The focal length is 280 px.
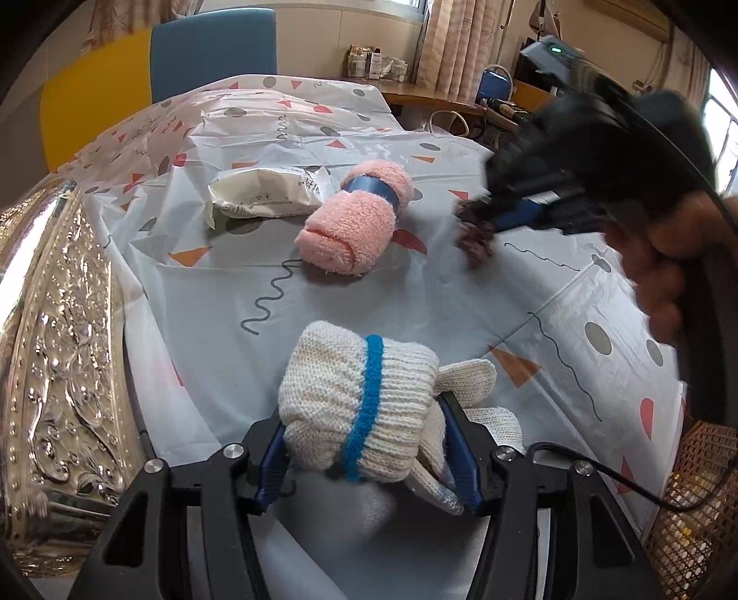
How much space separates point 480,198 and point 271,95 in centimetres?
41.0

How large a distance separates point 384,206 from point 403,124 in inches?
34.05

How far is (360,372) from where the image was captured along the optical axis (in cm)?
9.5

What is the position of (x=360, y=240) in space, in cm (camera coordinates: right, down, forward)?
(-0.3, -4.5, 15.3)

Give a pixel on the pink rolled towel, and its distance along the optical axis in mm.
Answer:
(355, 231), 153 mm

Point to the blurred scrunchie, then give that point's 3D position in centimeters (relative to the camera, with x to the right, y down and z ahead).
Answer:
(475, 231), at (8.3, -6.9, 19.6)

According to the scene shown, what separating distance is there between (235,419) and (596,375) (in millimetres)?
223

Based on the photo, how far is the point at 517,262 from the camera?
0.21 meters

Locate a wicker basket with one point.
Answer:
(690, 548)

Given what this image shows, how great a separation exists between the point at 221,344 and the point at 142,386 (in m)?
0.05

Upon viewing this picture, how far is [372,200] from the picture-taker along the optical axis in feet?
0.55

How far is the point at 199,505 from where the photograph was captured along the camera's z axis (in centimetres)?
6.0

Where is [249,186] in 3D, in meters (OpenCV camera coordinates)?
(-0.084, -0.098, 0.175)

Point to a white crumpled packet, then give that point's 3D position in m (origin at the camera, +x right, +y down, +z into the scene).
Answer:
[263,192], at (-0.076, -0.096, 0.184)

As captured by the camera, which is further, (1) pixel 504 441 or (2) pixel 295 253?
(2) pixel 295 253

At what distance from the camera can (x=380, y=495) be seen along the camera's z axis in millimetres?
102

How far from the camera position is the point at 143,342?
4.55 inches

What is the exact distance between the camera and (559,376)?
0.474 ft

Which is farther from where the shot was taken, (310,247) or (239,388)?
(310,247)

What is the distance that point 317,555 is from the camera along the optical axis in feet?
0.27

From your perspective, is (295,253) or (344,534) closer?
(344,534)

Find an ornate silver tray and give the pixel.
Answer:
(51, 351)
